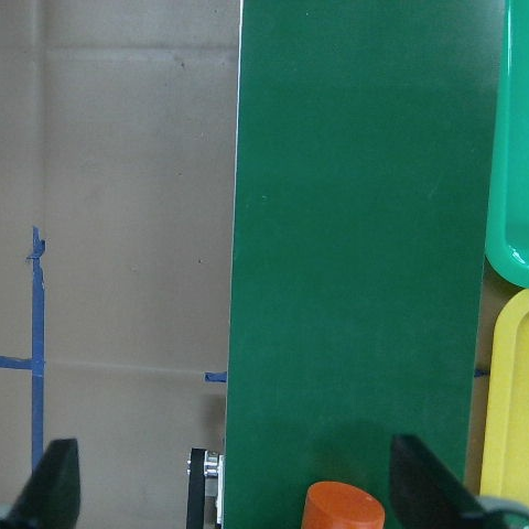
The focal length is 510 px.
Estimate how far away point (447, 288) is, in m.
0.303
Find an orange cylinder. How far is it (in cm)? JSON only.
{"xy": [335, 506], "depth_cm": 30.1}
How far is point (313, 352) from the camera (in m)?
0.316
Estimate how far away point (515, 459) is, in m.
0.377
